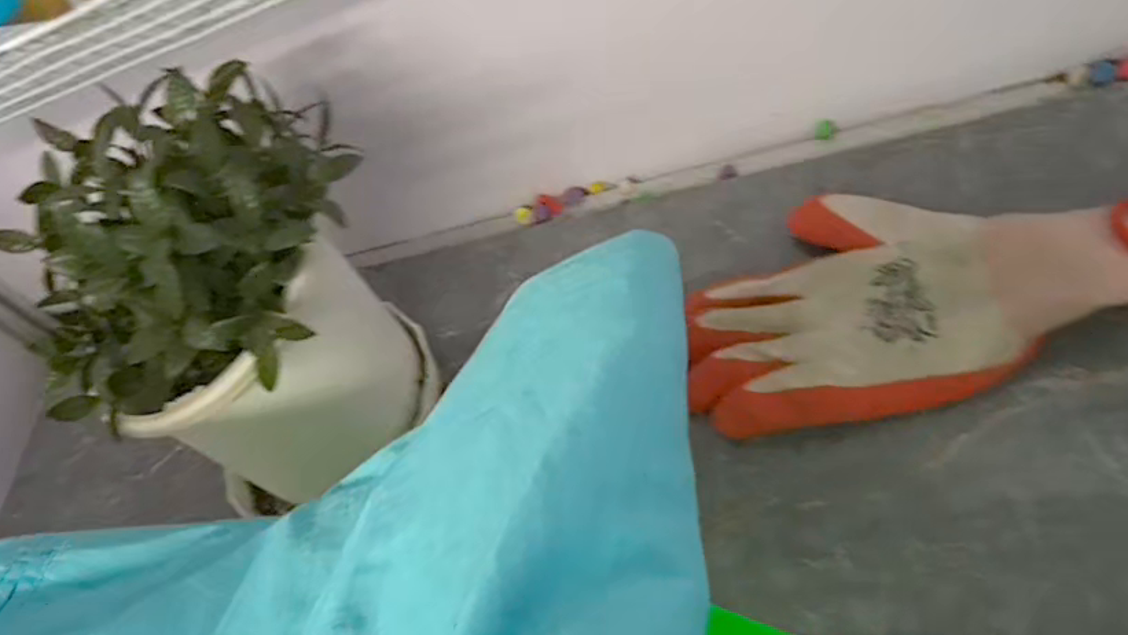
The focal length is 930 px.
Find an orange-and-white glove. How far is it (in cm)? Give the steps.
Location: (900, 325)
Opposite edges: (917, 207), (945, 405)
Span in the image = √((945 - 917)² + (405 - 207)²) = 200 px
Real span ≈ 10.0 cm
Depth = focal length · real span / span in the image = 930 · 10.0 / 200 = 46.5 cm
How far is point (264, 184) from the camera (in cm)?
45.5
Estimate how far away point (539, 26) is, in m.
0.533
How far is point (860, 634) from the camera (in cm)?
40.0
